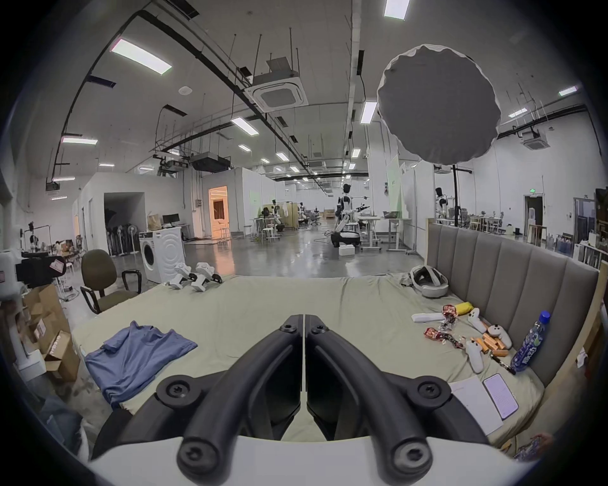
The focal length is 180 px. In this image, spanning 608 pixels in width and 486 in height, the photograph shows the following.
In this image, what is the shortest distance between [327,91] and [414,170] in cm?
434.1

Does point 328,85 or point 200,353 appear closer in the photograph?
point 200,353

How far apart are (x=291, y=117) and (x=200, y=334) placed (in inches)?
318.04

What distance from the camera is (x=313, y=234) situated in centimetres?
666.3

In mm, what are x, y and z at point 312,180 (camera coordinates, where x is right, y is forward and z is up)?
(366, 7698, 2785)

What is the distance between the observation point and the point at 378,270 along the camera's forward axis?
106.30 inches

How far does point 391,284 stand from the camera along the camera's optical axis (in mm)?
989

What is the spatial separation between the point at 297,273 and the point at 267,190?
6179 millimetres

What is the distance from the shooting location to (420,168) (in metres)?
2.620

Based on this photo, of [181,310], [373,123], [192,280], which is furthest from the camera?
[373,123]

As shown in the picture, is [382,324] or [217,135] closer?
[382,324]

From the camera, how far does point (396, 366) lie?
16.34 inches

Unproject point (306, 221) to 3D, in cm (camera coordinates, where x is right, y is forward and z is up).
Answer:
(8.2, 774.1, 95.6)

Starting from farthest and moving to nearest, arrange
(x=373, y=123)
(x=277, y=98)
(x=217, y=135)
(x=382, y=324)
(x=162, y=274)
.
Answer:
(x=217, y=135)
(x=373, y=123)
(x=277, y=98)
(x=162, y=274)
(x=382, y=324)

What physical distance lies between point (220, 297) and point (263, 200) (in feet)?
25.109

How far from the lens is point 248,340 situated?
590mm

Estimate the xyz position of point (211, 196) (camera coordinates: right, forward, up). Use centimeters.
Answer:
(-423.2, 732.3, 214.3)

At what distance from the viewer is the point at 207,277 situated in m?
1.122

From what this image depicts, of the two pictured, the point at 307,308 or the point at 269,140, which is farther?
the point at 269,140

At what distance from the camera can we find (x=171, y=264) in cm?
239.1

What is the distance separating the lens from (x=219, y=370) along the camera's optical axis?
430 mm

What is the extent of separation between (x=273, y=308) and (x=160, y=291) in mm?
874

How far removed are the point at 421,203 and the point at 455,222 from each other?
188.0 cm
